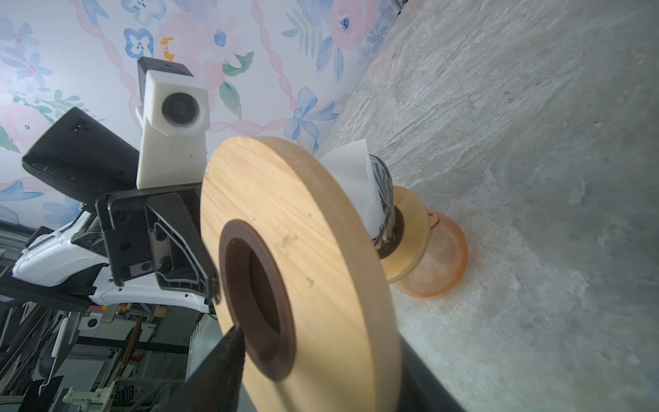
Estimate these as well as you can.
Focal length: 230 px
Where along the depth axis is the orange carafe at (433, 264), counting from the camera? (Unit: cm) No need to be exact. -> Somewhere near 29 centimetres.
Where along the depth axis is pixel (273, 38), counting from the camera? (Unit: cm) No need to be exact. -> Somewhere near 58 centimetres.
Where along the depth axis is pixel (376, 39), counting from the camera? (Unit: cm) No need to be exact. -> Somewhere near 67 centimetres.
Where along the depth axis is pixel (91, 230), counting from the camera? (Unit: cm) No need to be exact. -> Somewhere near 27 centimetres.
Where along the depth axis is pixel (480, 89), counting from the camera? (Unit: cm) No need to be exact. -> Somewhere near 33 centimetres.
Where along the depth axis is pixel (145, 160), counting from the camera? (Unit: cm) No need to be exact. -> Somewhere near 16 centimetres.
